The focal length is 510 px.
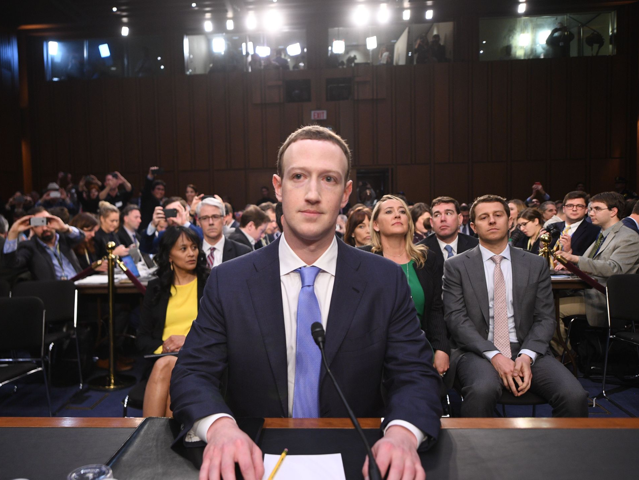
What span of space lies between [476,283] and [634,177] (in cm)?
1168

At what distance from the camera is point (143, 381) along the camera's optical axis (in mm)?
2855

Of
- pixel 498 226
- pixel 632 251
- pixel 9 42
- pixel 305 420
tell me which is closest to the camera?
pixel 305 420

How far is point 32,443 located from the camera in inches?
40.6

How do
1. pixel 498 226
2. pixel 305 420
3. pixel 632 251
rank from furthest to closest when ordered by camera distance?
pixel 632 251, pixel 498 226, pixel 305 420

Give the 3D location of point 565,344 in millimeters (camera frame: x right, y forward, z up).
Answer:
(2001, 4309, -854)

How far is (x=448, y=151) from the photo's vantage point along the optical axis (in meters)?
12.7

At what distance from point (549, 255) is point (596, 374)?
110 cm

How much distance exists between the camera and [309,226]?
1276 millimetres

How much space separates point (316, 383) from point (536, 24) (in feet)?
44.5

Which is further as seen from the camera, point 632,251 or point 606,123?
point 606,123

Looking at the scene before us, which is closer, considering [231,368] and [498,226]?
[231,368]

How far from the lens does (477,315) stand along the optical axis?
2853 mm

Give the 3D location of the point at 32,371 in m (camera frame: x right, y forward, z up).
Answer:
(-1.85, 3.16, -0.85)

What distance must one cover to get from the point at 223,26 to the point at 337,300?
1266 cm

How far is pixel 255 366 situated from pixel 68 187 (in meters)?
9.76

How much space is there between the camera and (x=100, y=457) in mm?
975

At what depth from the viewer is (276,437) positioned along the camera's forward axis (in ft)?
3.56

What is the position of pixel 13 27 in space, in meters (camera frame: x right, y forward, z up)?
(-7.68, 12.27, 5.31)

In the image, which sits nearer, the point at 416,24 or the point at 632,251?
the point at 632,251

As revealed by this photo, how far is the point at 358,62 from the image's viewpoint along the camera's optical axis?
12591 mm

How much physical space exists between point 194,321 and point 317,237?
399 millimetres

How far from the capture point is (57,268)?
4.64 m
